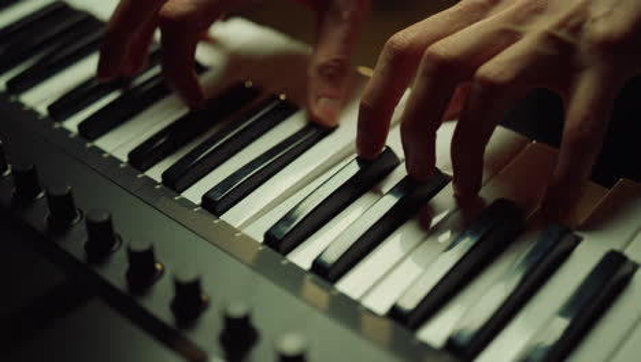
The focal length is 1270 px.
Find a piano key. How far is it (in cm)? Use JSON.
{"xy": [436, 210], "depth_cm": 64.5}
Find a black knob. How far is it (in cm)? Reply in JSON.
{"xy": [188, 295], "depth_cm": 58.4}
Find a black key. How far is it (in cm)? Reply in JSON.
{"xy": [377, 225], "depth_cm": 63.1}
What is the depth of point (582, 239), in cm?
62.1
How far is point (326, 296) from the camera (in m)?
0.599
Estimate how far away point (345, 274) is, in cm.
61.4
